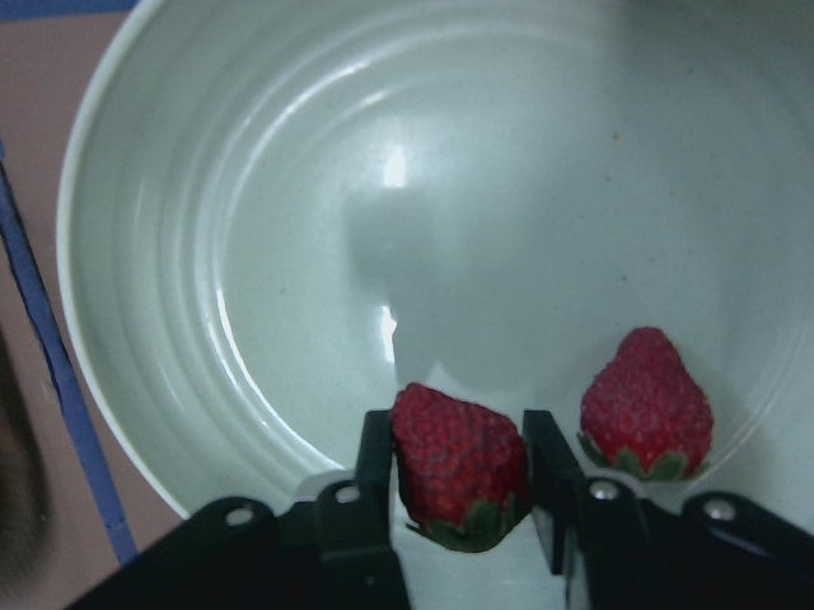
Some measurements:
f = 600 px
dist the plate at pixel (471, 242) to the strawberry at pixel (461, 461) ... 0.052 m
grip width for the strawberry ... 0.030 m
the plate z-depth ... 0.146 m
